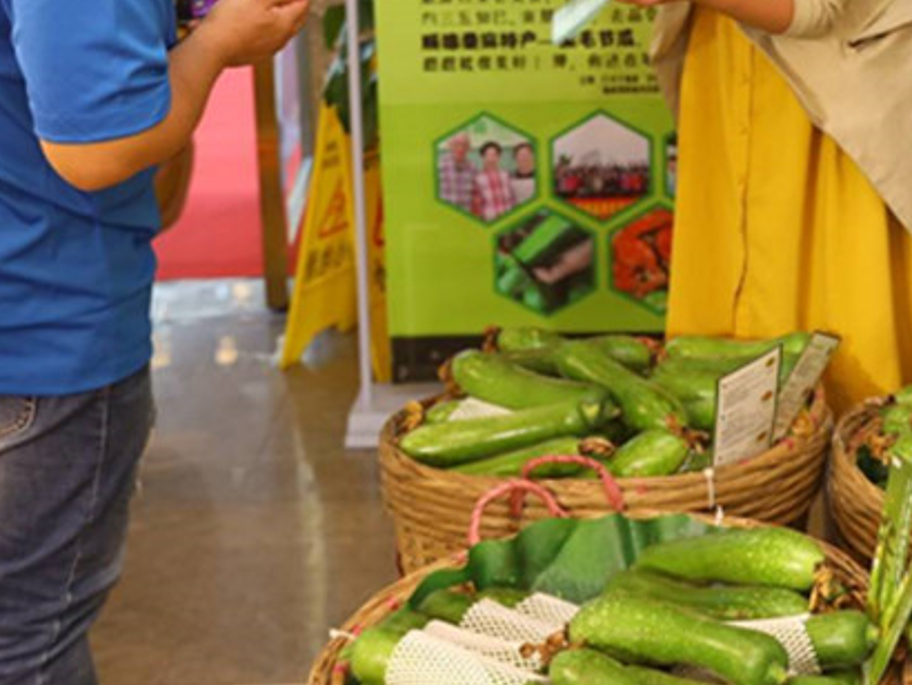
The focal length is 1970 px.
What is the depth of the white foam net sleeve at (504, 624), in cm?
189.9
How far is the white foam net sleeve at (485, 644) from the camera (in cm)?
185.8
